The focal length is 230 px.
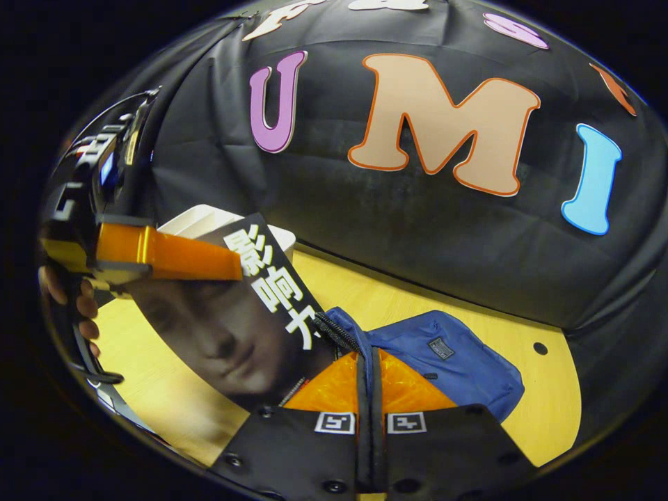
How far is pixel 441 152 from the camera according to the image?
14.13 inches

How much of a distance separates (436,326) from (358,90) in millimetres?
571

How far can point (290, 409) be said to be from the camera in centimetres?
6.8

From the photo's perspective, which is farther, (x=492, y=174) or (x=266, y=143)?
(x=266, y=143)

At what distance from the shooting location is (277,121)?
18.45 inches

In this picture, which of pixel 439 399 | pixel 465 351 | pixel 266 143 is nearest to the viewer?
pixel 439 399

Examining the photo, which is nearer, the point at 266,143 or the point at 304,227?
the point at 266,143

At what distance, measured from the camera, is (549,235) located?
1.086 ft

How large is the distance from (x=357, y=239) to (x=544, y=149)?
1.704ft

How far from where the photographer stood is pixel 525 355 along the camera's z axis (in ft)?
1.15

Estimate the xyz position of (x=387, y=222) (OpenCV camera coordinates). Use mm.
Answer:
(125, -77, 520)

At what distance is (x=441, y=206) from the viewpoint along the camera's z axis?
0.43 meters

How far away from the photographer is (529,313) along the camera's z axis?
1.501 ft

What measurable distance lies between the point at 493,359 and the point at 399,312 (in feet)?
0.87

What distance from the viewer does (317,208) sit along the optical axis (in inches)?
23.20

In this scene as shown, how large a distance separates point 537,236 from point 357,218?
0.44m

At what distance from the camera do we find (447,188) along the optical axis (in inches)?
15.81

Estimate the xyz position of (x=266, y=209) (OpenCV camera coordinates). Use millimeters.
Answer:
(-207, -139, 652)

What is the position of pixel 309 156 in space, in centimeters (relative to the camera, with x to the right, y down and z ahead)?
(-6.6, -25.8, 50.2)

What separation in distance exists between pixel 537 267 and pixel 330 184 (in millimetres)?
572

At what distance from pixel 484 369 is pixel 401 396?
32.7cm

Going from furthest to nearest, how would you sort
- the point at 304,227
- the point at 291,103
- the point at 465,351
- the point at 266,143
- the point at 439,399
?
the point at 304,227, the point at 266,143, the point at 291,103, the point at 465,351, the point at 439,399

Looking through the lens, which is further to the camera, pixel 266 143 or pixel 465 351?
pixel 266 143
